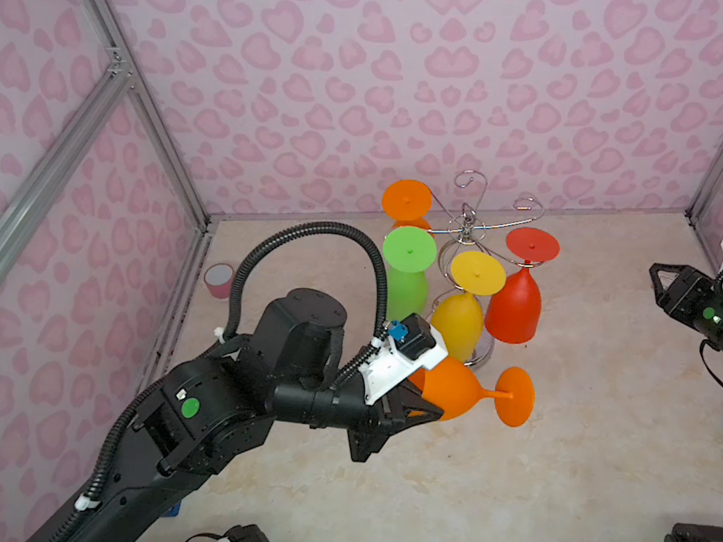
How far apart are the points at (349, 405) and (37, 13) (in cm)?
73.7
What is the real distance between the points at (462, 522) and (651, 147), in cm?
85.0
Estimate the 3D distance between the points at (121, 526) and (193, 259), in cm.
89.0
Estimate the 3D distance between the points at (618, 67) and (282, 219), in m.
0.800
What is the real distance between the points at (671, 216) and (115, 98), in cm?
118.3
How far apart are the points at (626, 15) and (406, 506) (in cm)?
91.3
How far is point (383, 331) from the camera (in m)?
0.470
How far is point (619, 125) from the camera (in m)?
1.088
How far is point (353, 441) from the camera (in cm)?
51.4
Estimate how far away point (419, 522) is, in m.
0.809
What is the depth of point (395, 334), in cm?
47.4
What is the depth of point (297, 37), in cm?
94.1
